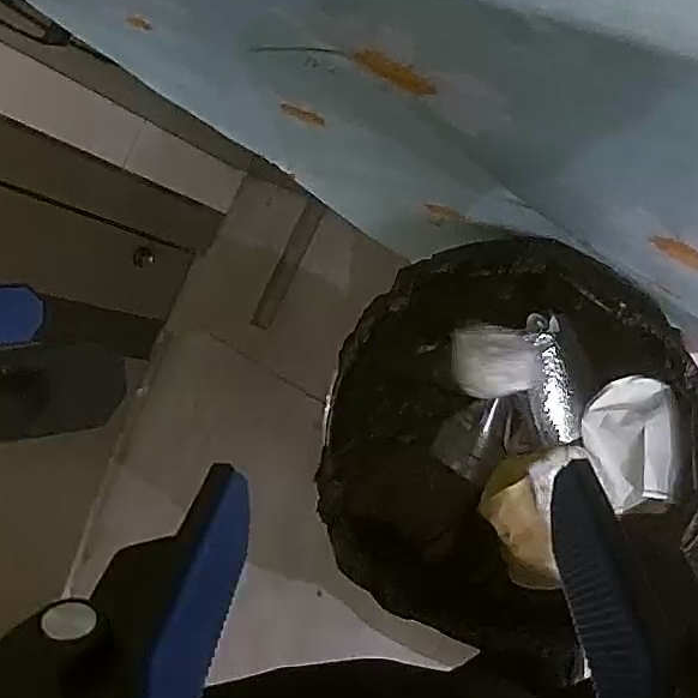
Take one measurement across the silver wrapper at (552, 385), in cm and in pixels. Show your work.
Real span ~ 8.8 cm
Edge pixels: (552, 316), (552, 446)
Apparent span = 446 - 316 = 130 px
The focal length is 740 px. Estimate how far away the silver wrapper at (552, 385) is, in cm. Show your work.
Distance from the camera = focal length * real span / apparent span = 740 * 8.8 / 130 = 50.1 cm
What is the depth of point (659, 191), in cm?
15.7
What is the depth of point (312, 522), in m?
1.052
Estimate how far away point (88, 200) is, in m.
0.940
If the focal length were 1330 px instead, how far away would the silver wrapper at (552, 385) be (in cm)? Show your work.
Distance from the camera = focal length * real span / apparent span = 1330 * 8.8 / 130 = 90.0 cm
